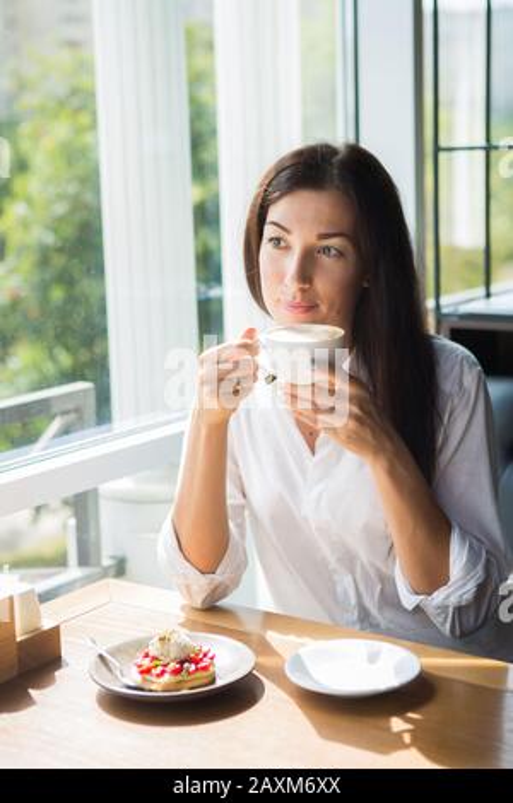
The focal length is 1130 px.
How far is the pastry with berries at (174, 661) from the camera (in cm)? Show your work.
Endpoints: (134, 663), (215, 663)
Physical size ≈ 9.1 cm
Apparent size = 215 - 134 = 81 px
Distance from the camera = focal length · physical size / apparent size = 1130 · 9.1 / 81 = 127.0 cm
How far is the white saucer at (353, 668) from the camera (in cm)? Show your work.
Endpoints: (284, 668), (422, 669)
Physical size ≈ 15.7 cm
Apparent size = √((422 - 284)² + (669 - 668)²) = 138 px
Distance from the camera = focal length · physical size / apparent size = 1130 · 15.7 / 138 = 128.6 cm
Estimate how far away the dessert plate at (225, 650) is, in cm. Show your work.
Endpoints: (89, 671), (255, 660)
Physical size ≈ 19.2 cm
Apparent size = √((255 - 89)² + (671 - 660)²) = 166 px
Distance from the camera = focal length · physical size / apparent size = 1130 · 19.2 / 166 = 130.7 cm
